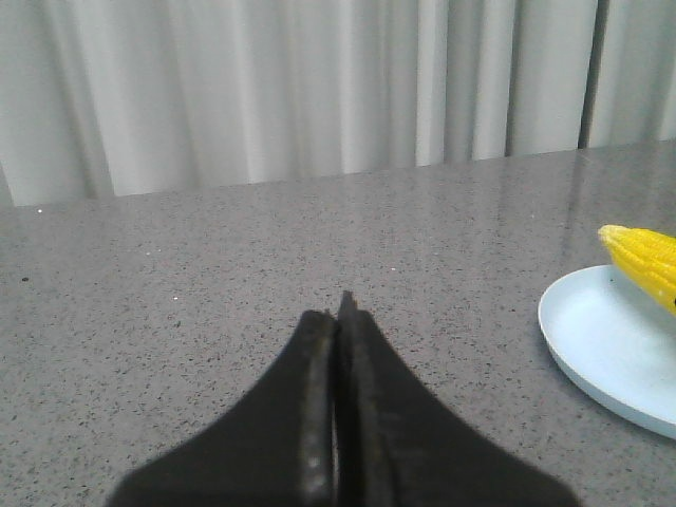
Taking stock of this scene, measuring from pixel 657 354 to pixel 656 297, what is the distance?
3.9 centimetres

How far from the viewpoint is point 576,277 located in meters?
0.418

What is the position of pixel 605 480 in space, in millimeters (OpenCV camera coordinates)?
(140, 131, 274)

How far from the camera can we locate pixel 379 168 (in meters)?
0.749

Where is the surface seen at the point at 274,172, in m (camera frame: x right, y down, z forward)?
(-0.090, -0.080, 0.722)

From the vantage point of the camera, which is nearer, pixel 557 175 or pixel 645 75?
pixel 557 175

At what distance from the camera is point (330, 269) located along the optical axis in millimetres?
488

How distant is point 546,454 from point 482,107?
1.764 ft

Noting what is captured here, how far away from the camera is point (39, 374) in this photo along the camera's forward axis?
376 mm

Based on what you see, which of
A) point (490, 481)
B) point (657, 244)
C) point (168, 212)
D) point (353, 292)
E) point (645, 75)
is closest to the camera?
point (490, 481)

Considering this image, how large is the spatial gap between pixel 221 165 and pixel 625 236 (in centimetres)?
50.6

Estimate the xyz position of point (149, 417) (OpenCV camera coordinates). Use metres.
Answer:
(-0.121, 0.119, 0.332)

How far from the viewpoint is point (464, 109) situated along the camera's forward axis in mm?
737

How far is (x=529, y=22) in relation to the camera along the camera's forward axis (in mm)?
705

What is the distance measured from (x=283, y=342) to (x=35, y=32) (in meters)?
0.501

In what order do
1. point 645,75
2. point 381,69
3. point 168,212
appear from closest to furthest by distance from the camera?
point 168,212 < point 381,69 < point 645,75

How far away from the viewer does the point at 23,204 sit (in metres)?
0.677

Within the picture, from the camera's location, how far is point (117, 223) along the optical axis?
2.015 ft

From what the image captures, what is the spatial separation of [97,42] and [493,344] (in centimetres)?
55.1

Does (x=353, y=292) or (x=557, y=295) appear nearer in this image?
(x=557, y=295)

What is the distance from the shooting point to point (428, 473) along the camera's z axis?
2.44 inches

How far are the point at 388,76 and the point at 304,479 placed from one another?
0.690 metres

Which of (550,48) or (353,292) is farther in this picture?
(550,48)
